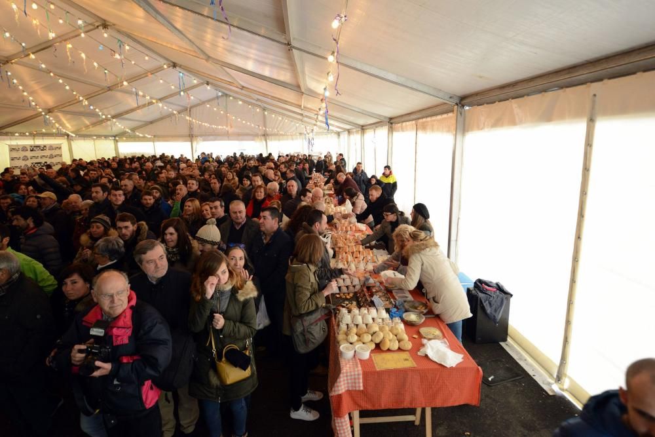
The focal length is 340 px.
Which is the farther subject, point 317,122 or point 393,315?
point 317,122

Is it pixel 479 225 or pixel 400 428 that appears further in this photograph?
pixel 479 225

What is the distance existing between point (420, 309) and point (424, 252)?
529 millimetres

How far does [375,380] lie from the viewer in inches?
89.8

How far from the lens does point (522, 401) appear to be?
307 cm

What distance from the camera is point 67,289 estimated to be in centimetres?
242

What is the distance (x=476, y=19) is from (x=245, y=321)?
2.80 m

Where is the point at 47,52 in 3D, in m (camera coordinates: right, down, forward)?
(-7.19, -4.25, 8.70)

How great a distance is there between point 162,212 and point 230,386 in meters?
3.19

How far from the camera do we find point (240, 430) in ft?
8.55

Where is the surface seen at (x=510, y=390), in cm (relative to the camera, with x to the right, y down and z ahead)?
(173, 162, 321)

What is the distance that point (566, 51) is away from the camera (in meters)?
2.53

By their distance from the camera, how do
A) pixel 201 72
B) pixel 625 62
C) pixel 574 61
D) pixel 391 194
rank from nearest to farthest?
pixel 625 62
pixel 574 61
pixel 391 194
pixel 201 72

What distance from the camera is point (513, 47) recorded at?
2.77 m

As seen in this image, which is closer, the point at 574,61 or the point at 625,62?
the point at 625,62

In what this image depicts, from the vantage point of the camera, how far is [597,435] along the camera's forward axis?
1193 millimetres

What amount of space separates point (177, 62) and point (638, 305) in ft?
46.4

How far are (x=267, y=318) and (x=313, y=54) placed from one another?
411 cm

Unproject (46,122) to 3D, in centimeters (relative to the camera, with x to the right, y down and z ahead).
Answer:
(-1208, -412, 1458)

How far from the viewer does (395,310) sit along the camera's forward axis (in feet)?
9.85

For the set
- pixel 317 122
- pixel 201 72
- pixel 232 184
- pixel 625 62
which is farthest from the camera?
pixel 317 122

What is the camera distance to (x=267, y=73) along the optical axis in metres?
9.03

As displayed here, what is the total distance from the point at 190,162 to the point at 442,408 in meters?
12.0
